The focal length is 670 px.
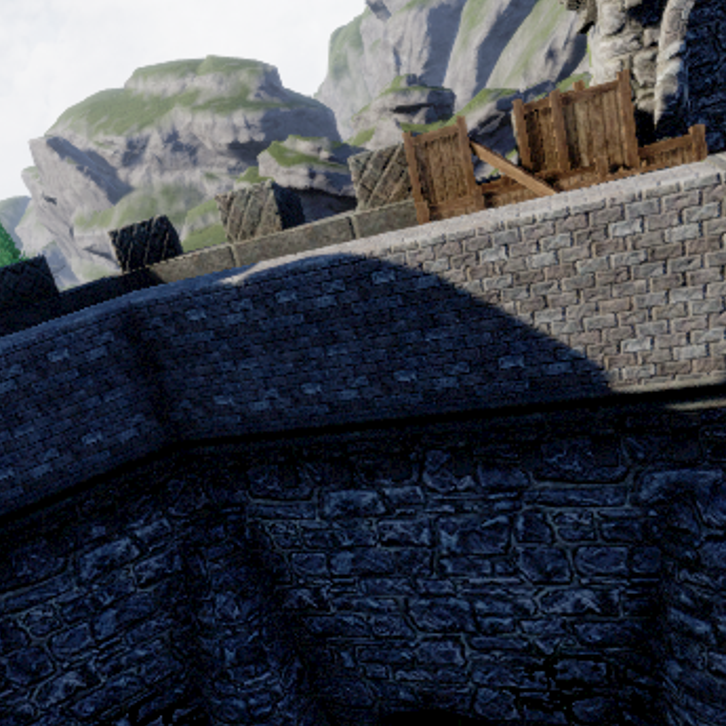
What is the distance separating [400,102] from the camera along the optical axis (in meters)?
74.8

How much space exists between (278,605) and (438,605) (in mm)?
3119

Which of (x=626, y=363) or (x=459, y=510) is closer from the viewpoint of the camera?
(x=626, y=363)

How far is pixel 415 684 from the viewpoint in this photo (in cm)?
1294

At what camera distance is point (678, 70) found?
39.4 feet

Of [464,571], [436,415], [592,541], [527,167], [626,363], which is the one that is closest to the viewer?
[626,363]

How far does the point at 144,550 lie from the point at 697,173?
10263mm

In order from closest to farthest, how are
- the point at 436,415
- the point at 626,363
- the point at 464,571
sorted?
the point at 626,363
the point at 436,415
the point at 464,571

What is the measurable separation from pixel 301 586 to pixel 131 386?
5094 mm

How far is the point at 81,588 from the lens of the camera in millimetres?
11470

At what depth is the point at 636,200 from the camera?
8670 mm

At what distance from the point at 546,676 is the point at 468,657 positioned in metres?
1.32

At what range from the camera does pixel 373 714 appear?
1351 cm

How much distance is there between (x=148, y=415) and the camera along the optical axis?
1116cm

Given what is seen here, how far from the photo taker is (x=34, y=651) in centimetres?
1121

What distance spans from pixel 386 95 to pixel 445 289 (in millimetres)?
71353

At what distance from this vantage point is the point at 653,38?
1219cm

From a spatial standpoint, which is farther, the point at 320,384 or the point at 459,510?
the point at 459,510

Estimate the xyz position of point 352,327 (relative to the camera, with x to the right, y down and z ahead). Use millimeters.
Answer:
(-208, -501, 10017)

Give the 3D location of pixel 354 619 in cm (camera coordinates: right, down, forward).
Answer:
(-20, 493, 1270)

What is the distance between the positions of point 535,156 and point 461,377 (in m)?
4.77

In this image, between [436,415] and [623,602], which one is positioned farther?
[623,602]

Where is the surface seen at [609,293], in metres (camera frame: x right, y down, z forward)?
(3.00, -0.83, 9.10)
